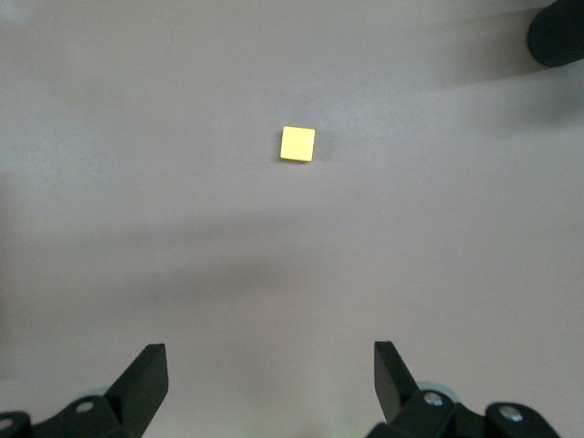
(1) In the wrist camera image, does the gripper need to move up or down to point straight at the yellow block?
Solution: Up
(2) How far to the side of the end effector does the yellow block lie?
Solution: Right 1.9 cm
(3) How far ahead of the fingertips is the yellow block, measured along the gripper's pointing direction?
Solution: 40.7 cm
